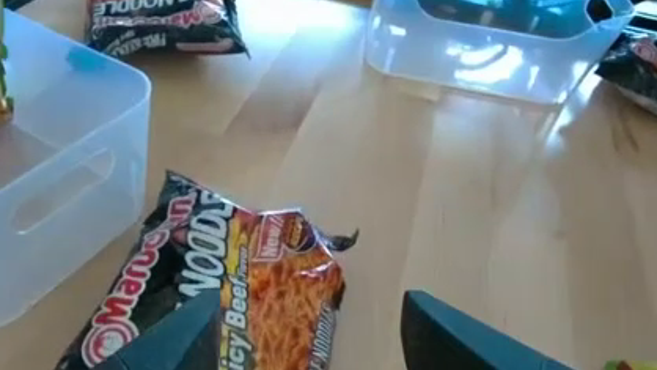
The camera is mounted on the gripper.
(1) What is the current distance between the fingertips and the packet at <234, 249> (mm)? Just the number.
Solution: 132
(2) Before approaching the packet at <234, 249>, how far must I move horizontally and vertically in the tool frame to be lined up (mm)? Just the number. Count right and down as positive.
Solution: [-23, 39]
